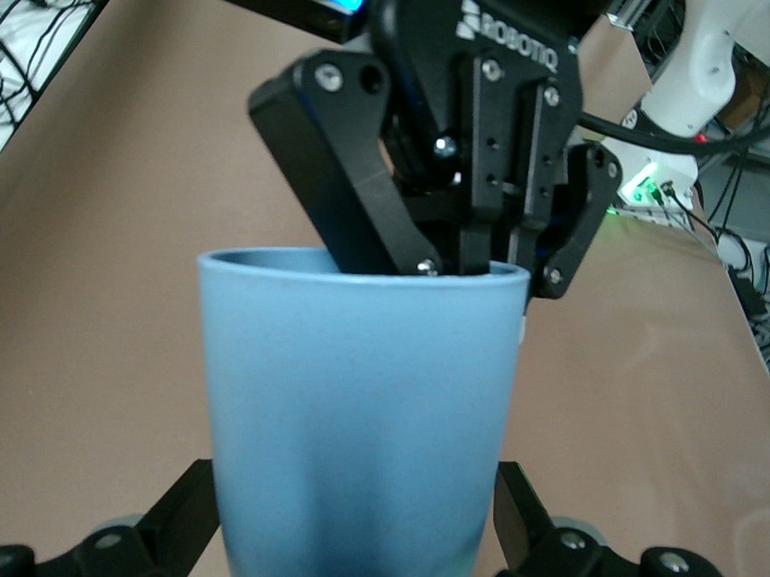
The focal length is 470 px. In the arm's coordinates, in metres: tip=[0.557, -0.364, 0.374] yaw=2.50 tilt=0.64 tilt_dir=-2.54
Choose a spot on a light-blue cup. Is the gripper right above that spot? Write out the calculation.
Light-blue cup: pixel (359, 390)
Going straight down, the gripper lands at: (359, 469)
Error right in the picture ≈ -0.012 m
Error up in the picture ≈ 0.007 m
Picture right, in the arm's axes = (cos(yaw), sin(yaw)) = (cos(2.50), sin(2.50)) = (-0.801, 0.598)
Picture up, in the arm's axes = (-sin(yaw), cos(yaw)) = (-0.598, -0.801)
Move = error right × picture right + error up × picture up = -0.012 × (-0.801, 0.598) + 0.007 × (-0.598, -0.801) = (0.005, -0.013) m
New position = tip + move = (0.557, -0.364) + (0.005, -0.013) = (0.562, -0.377) m
Length of the move = √(0.005² + (-0.013)²) = 0.014 m
Lined up (within 0.02 m)? 0.014 < 0.02, so yes
